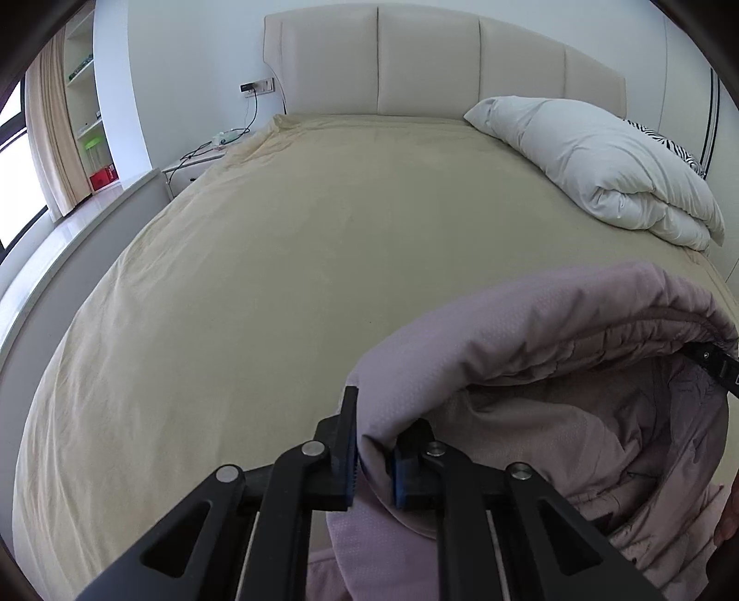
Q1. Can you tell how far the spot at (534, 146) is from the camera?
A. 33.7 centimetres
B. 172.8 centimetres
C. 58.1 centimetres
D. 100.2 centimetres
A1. C.

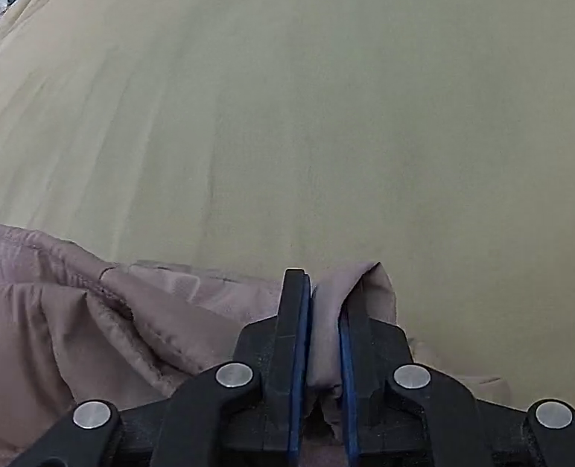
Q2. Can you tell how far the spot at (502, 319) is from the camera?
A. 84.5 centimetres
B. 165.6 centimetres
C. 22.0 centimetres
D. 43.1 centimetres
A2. C.

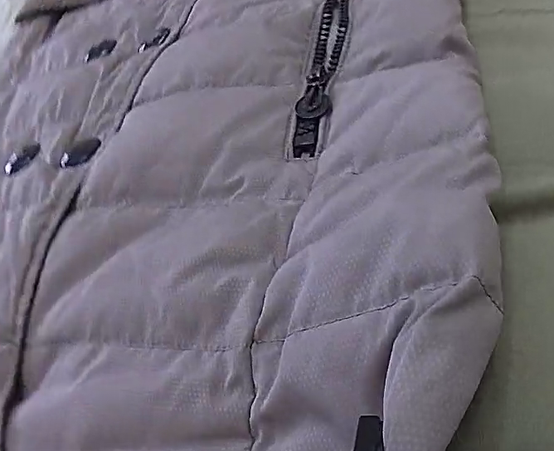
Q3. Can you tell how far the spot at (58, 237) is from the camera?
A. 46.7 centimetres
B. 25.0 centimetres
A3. B.

